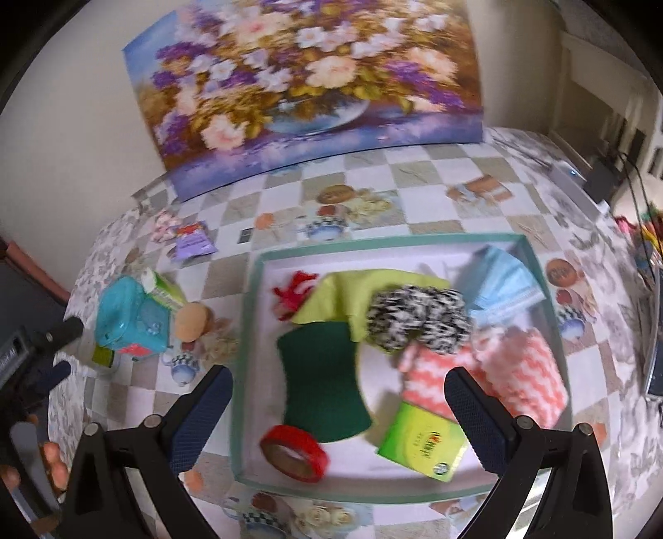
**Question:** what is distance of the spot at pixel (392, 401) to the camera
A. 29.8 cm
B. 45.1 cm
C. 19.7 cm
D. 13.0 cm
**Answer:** C.

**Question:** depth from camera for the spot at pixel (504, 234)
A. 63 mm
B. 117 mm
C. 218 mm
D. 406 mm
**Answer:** C.

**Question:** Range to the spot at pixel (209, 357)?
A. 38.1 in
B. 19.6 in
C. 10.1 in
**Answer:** C.

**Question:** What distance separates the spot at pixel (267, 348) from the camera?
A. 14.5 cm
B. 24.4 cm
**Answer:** B.

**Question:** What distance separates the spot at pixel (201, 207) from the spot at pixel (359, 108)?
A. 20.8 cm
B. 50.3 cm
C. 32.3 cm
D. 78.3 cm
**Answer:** C.

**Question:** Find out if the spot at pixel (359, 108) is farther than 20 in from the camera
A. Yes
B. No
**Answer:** B.

